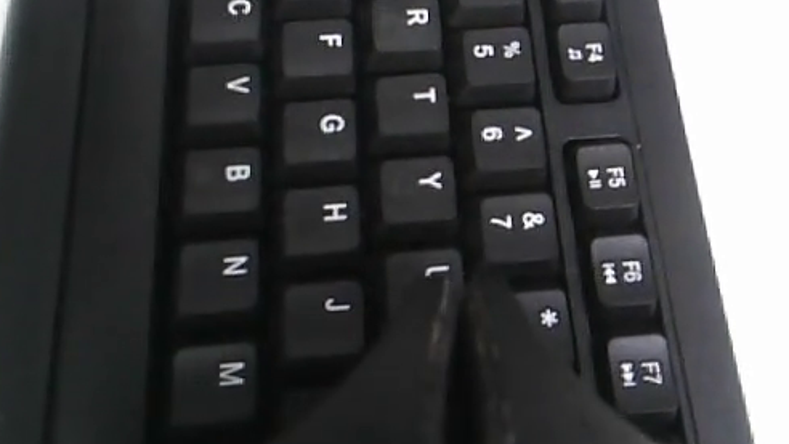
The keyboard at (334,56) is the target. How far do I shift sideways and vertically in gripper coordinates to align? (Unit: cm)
left: 2.5 cm, then up: 3.5 cm
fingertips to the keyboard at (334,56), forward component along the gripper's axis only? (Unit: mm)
61 mm
